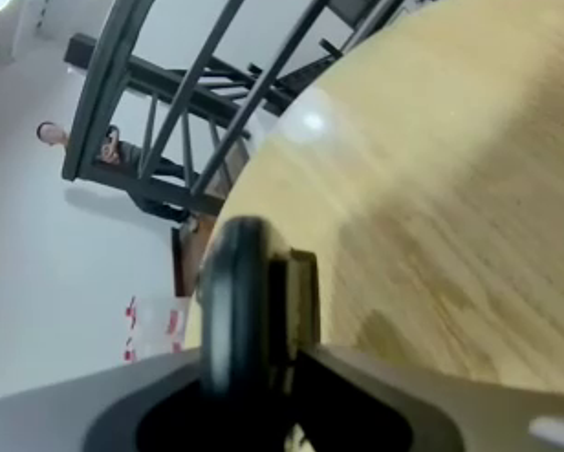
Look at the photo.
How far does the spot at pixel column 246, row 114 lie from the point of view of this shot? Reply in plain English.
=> Along the camera's viewing axis, the spot at pixel column 246, row 114 is 70.5 centimetres out.
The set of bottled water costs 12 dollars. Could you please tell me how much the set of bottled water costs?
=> 12 dollars
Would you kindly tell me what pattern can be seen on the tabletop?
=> Streaky wood grain
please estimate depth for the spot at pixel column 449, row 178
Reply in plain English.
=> From the viewpoint of this photo, the spot at pixel column 449, row 178 is 13.8 centimetres away.
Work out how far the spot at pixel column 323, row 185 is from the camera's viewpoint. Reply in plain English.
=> From the viewpoint of this photo, the spot at pixel column 323, row 185 is 21.5 centimetres away.
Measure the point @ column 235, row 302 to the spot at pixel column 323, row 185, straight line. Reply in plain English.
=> The actual distance between the point @ column 235, row 302 and the spot at pixel column 323, row 185 is close to 15.2 centimetres.
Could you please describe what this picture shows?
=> A sideways view across a light wooden table with a blurry dark object near the gripper, dark chairs beyond it, a person standing by a pale wall, and clear containers with red caps.
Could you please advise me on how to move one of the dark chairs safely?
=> Hold its frame firmly and lift
